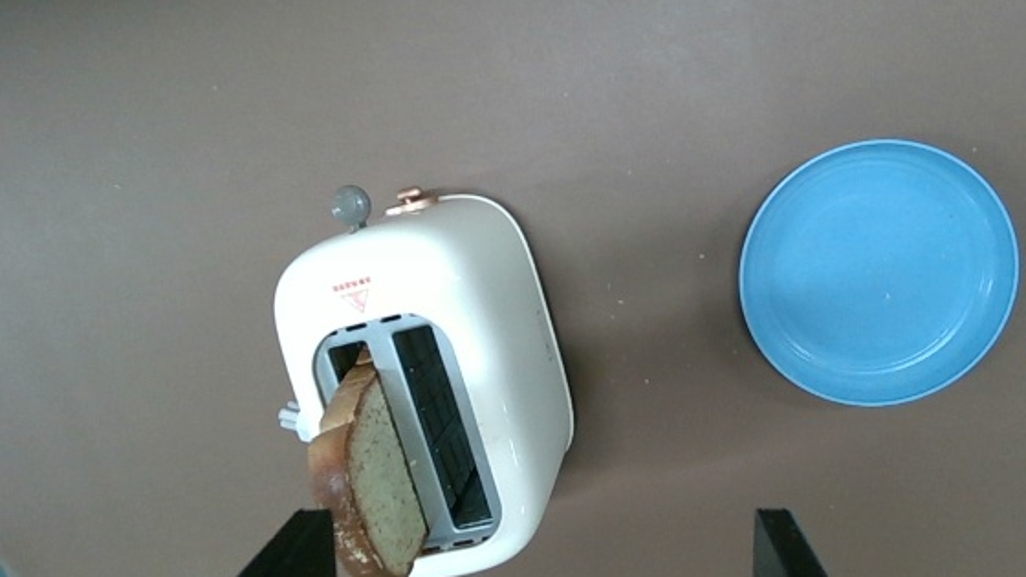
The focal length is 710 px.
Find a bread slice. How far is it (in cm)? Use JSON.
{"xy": [360, 475], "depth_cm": 36.7}
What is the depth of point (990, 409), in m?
0.55
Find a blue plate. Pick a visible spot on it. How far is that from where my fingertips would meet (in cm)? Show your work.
Where the fingertips would meet: at (547, 523), depth ≈ 16.4 cm
Blue plate: at (882, 251), depth ≈ 53.1 cm
Forward = object depth - fingertip depth = 53.1 - 16.4 = 36.7 cm
Right of the fingertips ≈ 22.8 cm
Down from the fingertips ≈ -6.5 cm
Straight-line distance = sqrt(forward^2 + right^2 + down^2) = sqrt(36.7^2 + 22.8^2 + (-6.5)^2) = 43.7 cm
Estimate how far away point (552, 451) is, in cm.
48.6
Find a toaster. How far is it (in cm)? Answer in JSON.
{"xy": [433, 288], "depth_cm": 40.5}
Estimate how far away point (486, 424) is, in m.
0.41
